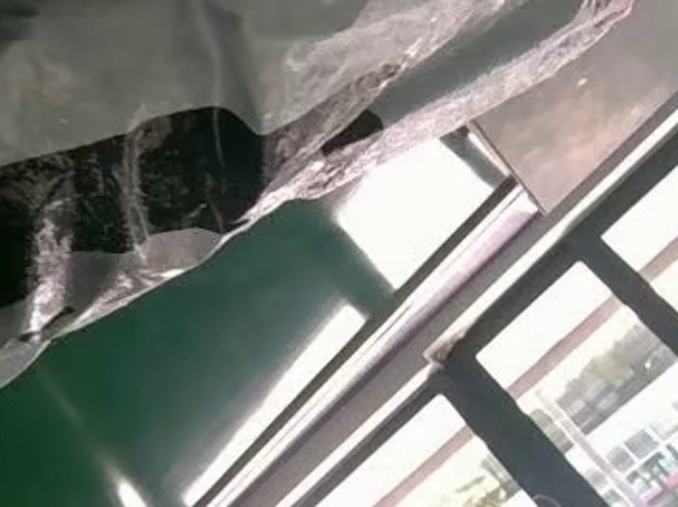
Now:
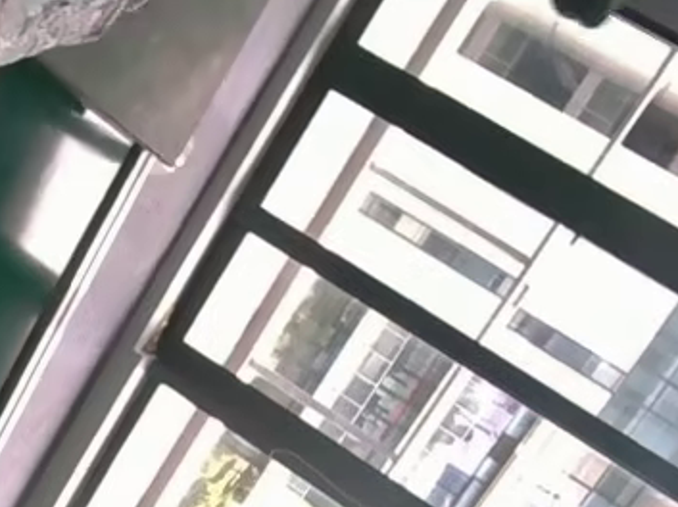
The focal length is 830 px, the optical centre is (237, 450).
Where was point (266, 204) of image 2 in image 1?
[607, 235]
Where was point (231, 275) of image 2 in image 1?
[546, 301]
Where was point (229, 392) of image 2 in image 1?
[503, 416]
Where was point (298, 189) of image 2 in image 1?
[649, 225]
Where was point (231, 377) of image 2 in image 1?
[511, 402]
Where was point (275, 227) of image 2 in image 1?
[608, 260]
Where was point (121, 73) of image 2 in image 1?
[530, 117]
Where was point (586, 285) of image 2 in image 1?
out of view
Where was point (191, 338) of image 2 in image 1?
[483, 356]
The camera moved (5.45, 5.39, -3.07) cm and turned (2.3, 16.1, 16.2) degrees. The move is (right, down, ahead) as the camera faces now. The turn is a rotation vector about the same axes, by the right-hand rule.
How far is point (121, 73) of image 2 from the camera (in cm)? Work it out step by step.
Same point in image 1: (530, 117)
Lens distortion: small
With the camera's turn undone = (530, 117) rotated by (-2.3, -16.1, -16.2) degrees = (194, 135)
Shift in x = 194 - 121 = 73 px
Pixels from centre = 194 - 237 = -43 px
Depth = (focal length * move right - pixels from centre * move ahead) / shift = (830 * 5.45 - (-43) * (-3.07)) / 73 = (4523.5 - 132.01) / 73 = 4391.49 / 73 = 60.2 cm
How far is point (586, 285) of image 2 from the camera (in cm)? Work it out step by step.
Same point in image 1: out of view, so can't triangulate
Depth ≈ 242.0 cm
